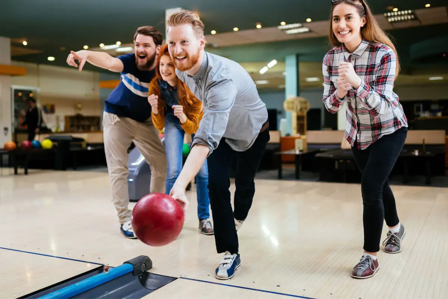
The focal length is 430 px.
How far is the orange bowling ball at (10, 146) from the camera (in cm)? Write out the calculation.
Edges: (3, 145), (16, 145)
Real span ≈ 22.5 cm
Span in pixels = 16 - 3 = 13 px
Distance = focal length · real span / span in pixels = 430 · 22.5 / 13 = 744.2 cm
